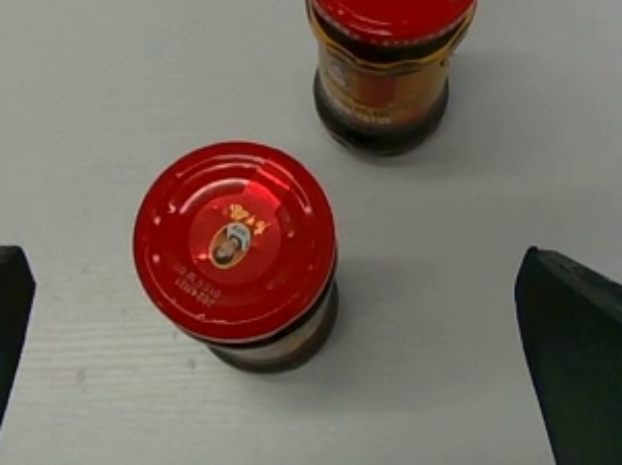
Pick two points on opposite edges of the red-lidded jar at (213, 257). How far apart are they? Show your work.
True size: about 6.4 cm
Edges: (135, 257), (335, 257)
Size in the image = 335 - 135 = 200 px
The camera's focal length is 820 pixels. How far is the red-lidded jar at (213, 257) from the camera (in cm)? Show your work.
Depth = focal length * true size / size in the image = 820 * 6.4 / 200 = 26.2 cm
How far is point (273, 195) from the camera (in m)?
0.264
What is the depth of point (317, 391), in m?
0.368
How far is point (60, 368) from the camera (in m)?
0.381
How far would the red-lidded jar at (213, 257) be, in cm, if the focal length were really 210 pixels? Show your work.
Depth = focal length * true size / size in the image = 210 * 6.4 / 200 = 6.7 cm
